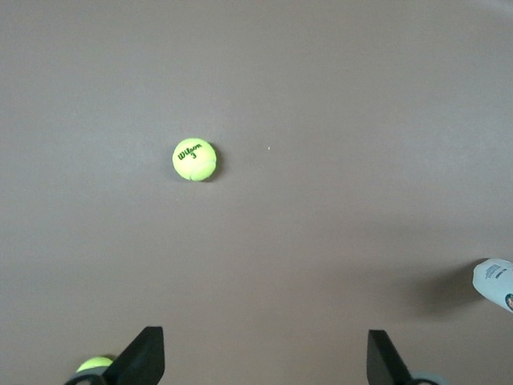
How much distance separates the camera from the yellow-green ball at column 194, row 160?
It's roughly 0.544 metres from the lens.

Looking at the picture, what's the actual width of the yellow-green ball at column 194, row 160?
It measures about 0.067 metres.

